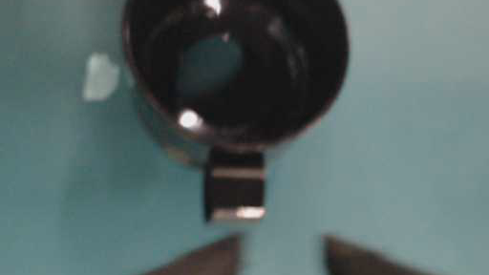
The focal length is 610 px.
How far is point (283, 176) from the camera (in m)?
0.251
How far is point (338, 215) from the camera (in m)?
0.254
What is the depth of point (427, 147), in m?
0.266
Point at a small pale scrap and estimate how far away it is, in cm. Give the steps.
Pixel: (102, 74)
Endpoints: (99, 101), (105, 53)
Size in pixels = √((105 - 99)² + (101 - 53)²) = 48 px
Physical size ≈ 1.9 cm
Depth = focal length · physical size / size in pixels = 610 · 1.9 / 48 = 24.1 cm
